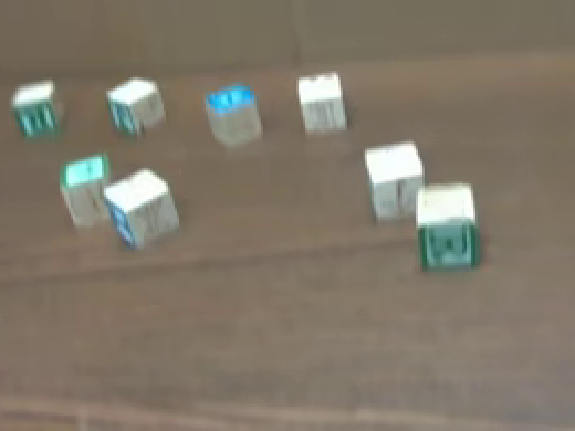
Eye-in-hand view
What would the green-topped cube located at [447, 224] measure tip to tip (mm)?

It measures roughly 43 millimetres.

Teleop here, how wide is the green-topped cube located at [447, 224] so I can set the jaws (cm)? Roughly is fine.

About 3 centimetres across.

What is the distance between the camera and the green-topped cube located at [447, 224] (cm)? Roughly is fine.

It's 37 centimetres away.

